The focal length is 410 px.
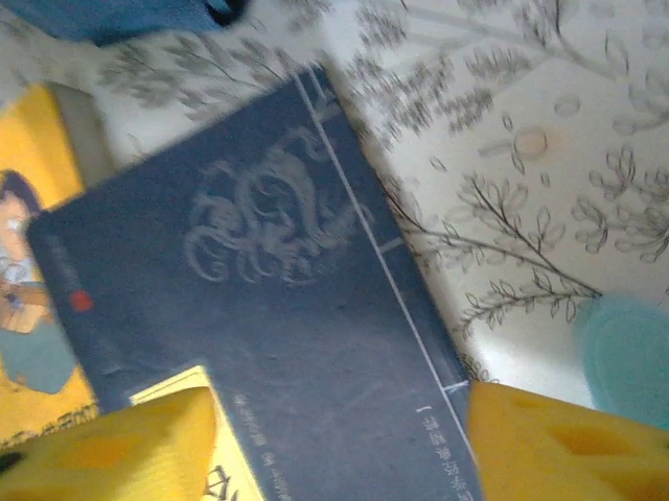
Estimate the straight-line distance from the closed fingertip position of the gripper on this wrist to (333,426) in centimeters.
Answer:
5.5

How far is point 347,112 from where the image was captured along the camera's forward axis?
0.143 meters

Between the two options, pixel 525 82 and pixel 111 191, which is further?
pixel 111 191

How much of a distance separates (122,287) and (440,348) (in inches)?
4.59

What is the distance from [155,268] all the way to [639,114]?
161 millimetres

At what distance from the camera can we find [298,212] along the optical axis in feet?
0.464

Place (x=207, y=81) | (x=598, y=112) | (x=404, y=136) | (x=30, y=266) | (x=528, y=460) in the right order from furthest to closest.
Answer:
(x=30, y=266), (x=207, y=81), (x=404, y=136), (x=598, y=112), (x=528, y=460)

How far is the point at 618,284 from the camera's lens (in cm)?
11.7

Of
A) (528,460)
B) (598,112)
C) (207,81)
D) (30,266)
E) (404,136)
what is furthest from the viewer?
(30,266)

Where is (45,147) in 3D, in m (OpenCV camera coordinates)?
(-0.127, -0.045, 0.175)

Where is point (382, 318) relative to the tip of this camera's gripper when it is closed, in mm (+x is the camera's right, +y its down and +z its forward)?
(14, -12, 44)

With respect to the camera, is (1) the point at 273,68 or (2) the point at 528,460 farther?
(1) the point at 273,68

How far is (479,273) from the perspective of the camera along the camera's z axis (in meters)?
0.131

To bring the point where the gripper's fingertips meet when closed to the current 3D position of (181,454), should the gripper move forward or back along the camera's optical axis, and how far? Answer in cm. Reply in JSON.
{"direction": "back", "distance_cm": 2.1}

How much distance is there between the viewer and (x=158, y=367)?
15.1 centimetres

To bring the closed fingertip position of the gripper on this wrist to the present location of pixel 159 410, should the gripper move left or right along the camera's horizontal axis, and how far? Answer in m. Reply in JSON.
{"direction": "left", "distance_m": 0.036}

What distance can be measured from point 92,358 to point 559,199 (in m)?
0.171

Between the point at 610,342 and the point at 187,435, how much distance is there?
104mm

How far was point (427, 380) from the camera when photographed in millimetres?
135

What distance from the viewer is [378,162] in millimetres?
140

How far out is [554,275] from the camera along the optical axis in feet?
0.402

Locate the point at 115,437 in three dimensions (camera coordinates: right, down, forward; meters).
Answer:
(-0.039, 0.033, 0.070)

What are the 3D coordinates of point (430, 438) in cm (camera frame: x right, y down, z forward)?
(3.1, 6.3, 13.5)

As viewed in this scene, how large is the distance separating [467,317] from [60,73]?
0.215 m

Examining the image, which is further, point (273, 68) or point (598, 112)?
point (273, 68)

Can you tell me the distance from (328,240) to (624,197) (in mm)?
89

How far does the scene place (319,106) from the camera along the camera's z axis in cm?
13.9
